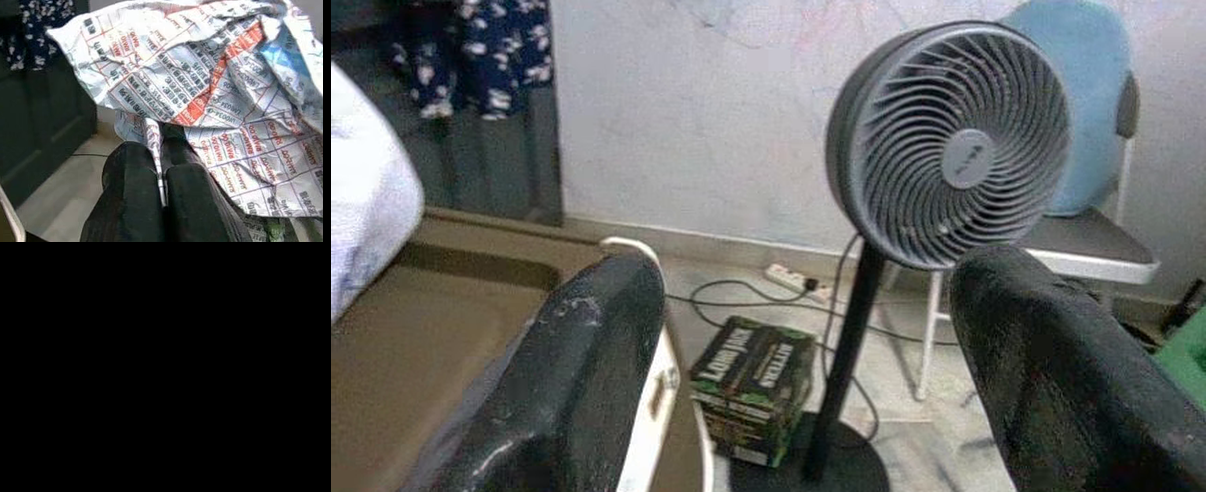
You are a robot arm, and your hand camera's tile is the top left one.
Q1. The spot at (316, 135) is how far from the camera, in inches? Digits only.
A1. 4.1

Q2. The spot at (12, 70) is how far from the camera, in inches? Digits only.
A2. 39.5

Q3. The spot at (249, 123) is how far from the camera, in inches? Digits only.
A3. 4.2

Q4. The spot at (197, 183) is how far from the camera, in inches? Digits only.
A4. 2.8

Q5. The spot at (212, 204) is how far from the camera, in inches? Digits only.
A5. 2.6

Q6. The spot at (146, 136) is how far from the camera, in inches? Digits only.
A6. 3.6

